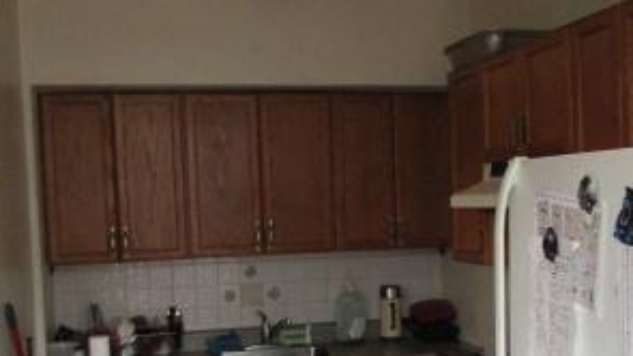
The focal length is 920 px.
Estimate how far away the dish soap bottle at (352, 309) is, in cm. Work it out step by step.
Opposite edges: (348, 277), (348, 341)
Physical span ≈ 31.6 cm
Span in the image = 341 - 277 = 64 px
Distance from the camera = focal length * physical span / span in the image = 920 * 31.6 / 64 = 454.2 cm
